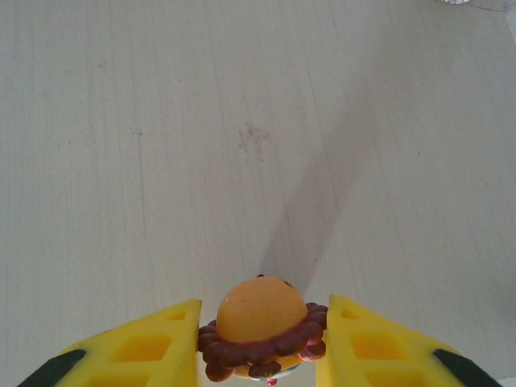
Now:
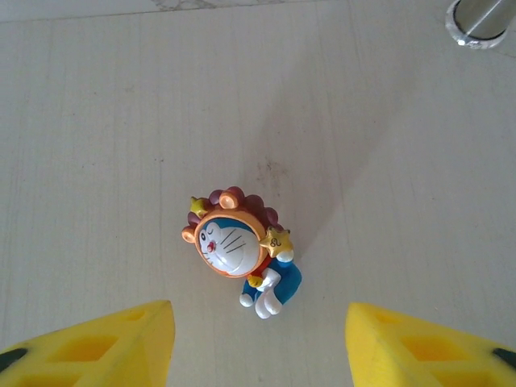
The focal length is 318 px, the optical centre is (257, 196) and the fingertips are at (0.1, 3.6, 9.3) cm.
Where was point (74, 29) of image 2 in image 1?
[40, 6]
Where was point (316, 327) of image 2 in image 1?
[309, 289]
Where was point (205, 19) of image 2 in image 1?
out of view
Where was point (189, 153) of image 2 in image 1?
[168, 124]
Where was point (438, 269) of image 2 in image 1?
[428, 222]
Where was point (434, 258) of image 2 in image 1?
[424, 211]
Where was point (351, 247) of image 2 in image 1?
[340, 206]
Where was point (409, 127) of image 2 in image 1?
[389, 85]
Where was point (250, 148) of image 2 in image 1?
[230, 116]
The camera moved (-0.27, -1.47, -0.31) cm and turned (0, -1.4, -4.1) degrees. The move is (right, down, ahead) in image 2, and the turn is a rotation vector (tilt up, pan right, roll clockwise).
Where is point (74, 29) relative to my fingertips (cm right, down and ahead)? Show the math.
In image 1: (40, 6)
Lens distortion: small
Corrected for the turn = (40, 6) rotated by (0, 1.4, 4.1) degrees = (65, -6)
Disparity in y = -6 - 29 = -35 px
Pixels from centre = -6 - 196 = -202 px
Depth = (focal length · move down - pixels from centre · move ahead) / disparity = (318 · (-1.47) - (-202) · (-0.31)) / (-35) = (-467.46 - 62.62) / (-35) = -530.08 / (-35) = 15.1 cm
Right of the camera = (x - centre x) · depth / focal length = (74 - 257) · 15.1 / 318 = -8.7 cm
Down from the camera = (y - centre y) · depth / focal length = (29 - 196) · 15.1 / 318 = -7.9 cm
From the fingertips = (right, down, depth) - fingertips = (-8.7, -7.9, 15.1) - (0.1, 3.6, 9.3) = (-8.8, -11.5, 5.8) cm
If I closed now, would that point be between the fingertips? no
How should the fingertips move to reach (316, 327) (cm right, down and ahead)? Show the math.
In image 1: (309, 289)
Lens distortion: small
Corrected for the turn = (309, 289) rotated by (0, 1.4, 4.1) degrees = (310, 293)
Disparity in y = 293 - 327 = -34 px
Pixels from centre = 293 - 196 = 97 px
Depth = (focal length · move down - pixels from centre · move ahead) / disparity = (318 · (-1.47) - 97 · (-0.31)) / (-34) = (-467.46 - (-30.07)) / (-34) = -437.39 / (-34) = 12.9 cm
Right of the camera = (x - centre x) · depth / focal length = (316 - 257) · 12.9 / 318 = 2.4 cm
Down from the camera = (y - centre y) · depth / focal length = (327 - 196) · 12.9 / 318 = 5.3 cm
From the fingertips = (right, down, depth) - fingertips = (2.4, 5.3, 12.9) - (0.1, 3.6, 9.3) = (2.3, 1.7, 3.6) cm
If I closed now, would that point be between the fingertips? no
